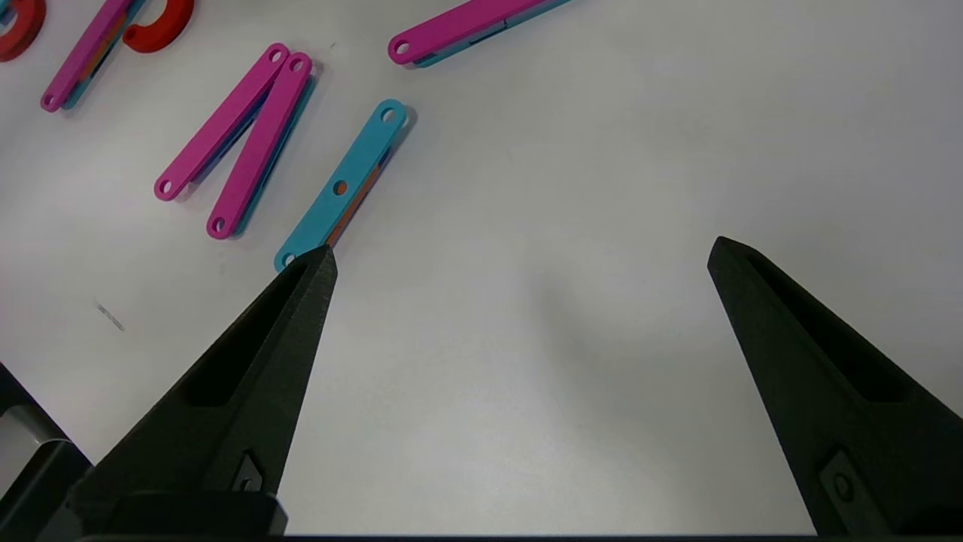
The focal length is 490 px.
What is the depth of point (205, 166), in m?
0.327
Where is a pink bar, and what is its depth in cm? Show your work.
Position in the image: (205, 144)
Opposite edges: (159, 199), (285, 47)
Size in the image = √((285 − 159)² + (199 − 47)²) = 197 px
Actual size ≈ 12.9 cm
Depth = focal length × actual size / size in the image = 490 × 12.9 / 197 = 32.1 cm
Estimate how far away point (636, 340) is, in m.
0.226
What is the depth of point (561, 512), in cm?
21.7
